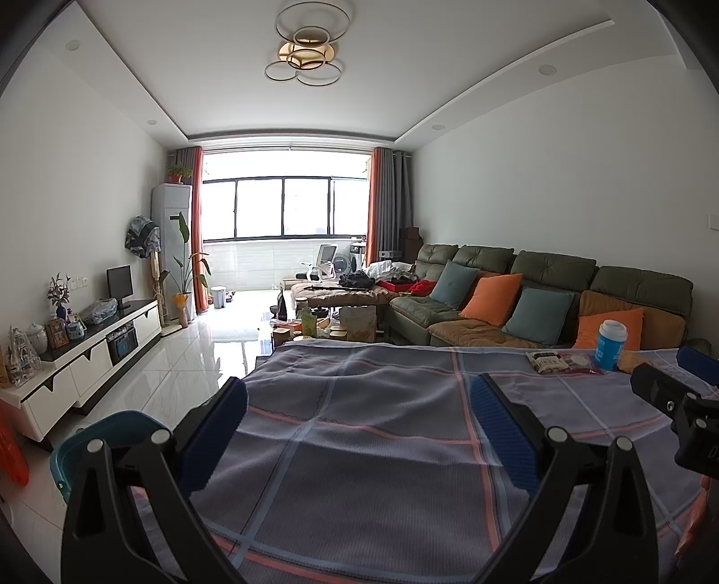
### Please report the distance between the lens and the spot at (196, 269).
~9.7 ft.

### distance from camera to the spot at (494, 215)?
~7.1 ft.

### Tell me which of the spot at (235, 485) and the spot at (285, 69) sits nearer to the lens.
The spot at (235, 485).

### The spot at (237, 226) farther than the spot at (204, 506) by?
~13.7 ft.

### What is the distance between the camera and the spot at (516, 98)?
~5.4 ft.

